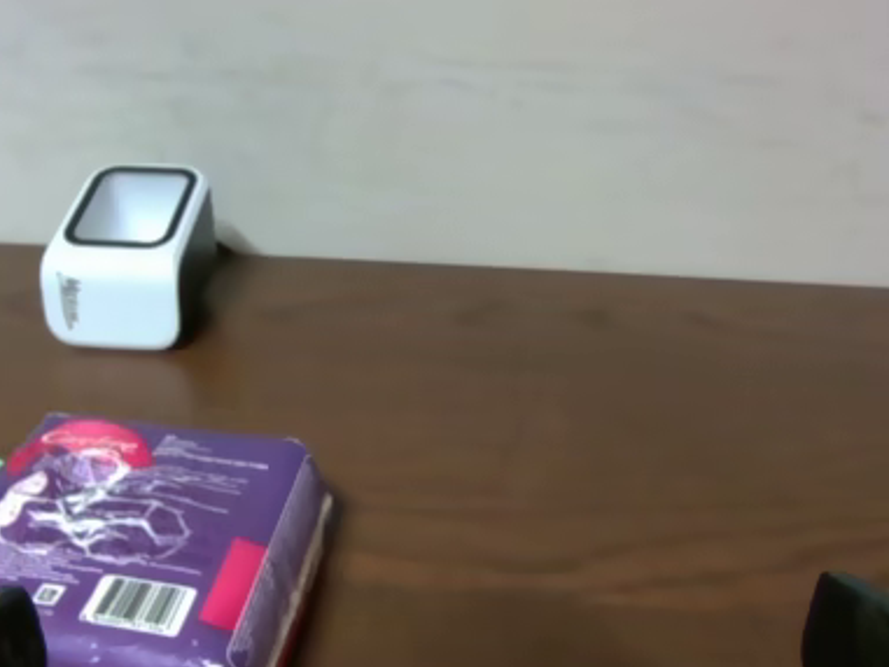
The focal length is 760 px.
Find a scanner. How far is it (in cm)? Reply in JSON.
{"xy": [127, 255], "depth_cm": 45.3}
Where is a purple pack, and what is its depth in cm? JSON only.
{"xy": [117, 567], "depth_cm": 24.6}
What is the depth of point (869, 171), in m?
0.525
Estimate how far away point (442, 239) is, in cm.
58.3
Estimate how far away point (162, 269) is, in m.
0.449
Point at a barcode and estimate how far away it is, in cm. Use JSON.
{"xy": [143, 605], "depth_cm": 23.4}
